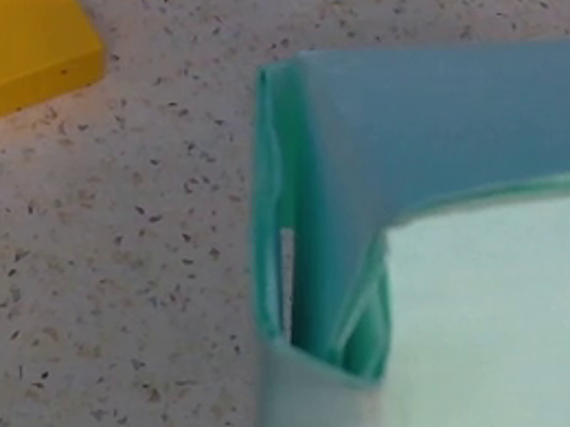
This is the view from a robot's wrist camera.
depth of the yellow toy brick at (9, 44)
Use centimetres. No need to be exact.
22 cm

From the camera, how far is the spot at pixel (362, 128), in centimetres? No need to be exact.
7 cm

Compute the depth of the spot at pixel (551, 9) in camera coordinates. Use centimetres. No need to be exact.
29 cm

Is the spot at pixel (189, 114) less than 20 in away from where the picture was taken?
yep

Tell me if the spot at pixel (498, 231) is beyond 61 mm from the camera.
yep

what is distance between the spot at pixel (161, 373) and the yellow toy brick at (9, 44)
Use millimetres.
92 mm

